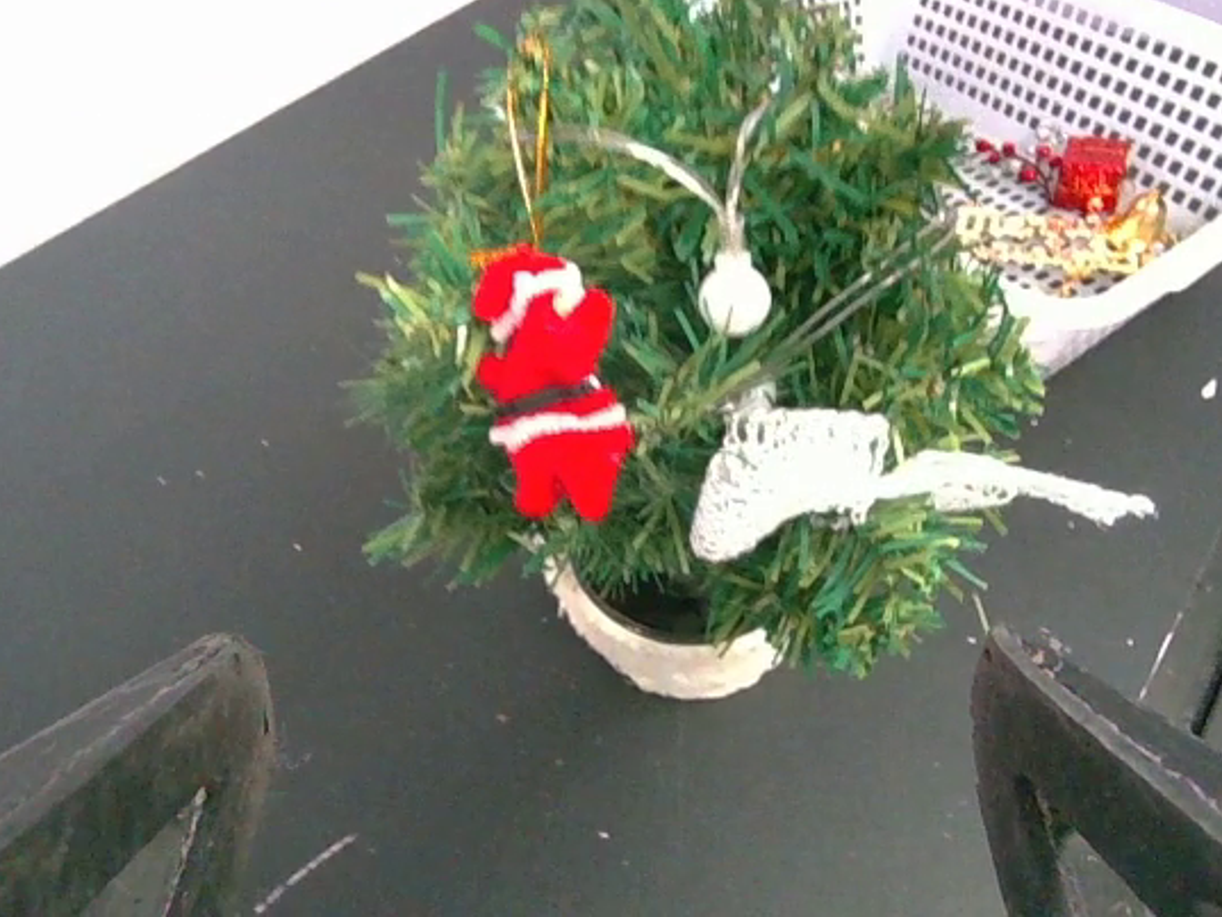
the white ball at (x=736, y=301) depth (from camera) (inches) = 7.4
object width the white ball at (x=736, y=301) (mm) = 15
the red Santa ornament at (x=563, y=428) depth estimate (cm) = 17.7
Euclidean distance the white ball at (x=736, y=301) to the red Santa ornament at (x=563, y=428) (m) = 0.046
